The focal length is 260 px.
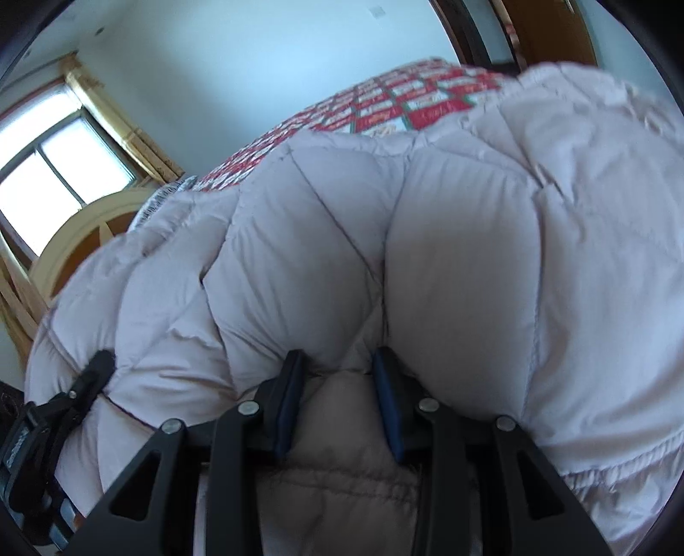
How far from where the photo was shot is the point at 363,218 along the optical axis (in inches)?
5.27

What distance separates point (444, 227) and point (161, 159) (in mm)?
2149

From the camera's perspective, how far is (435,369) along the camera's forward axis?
9.4cm

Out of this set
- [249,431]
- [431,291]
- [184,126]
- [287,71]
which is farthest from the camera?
[184,126]

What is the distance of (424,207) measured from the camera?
12.3cm

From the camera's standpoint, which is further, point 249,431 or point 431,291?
point 431,291

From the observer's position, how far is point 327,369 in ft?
0.37

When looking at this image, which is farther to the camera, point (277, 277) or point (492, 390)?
point (277, 277)

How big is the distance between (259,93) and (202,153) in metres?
0.75

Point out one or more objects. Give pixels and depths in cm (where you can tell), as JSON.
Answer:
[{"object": "pale quilted puffer coat", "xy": [449, 240], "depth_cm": 10.8}, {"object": "window", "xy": [56, 167]}, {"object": "wooden headboard", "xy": [81, 240]}]

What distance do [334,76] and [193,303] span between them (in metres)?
2.09

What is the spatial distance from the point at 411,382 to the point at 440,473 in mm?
44

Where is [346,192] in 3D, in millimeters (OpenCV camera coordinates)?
(6, -55, 139)

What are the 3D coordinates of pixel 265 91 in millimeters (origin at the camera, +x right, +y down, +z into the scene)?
(-540, -1550, 1530)

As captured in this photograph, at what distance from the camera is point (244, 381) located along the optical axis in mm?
110

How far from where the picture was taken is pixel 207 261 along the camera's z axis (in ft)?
0.48

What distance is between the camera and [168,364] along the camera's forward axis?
114 millimetres

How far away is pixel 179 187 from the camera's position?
129.8cm
